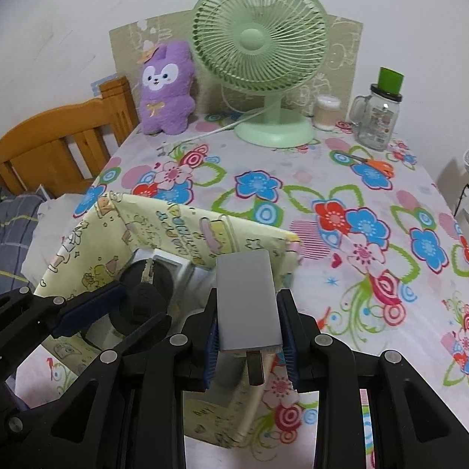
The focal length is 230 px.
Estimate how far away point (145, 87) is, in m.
0.382
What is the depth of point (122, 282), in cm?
17.8
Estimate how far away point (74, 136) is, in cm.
49.8
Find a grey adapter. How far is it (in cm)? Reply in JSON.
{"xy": [246, 304], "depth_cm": 9.2}
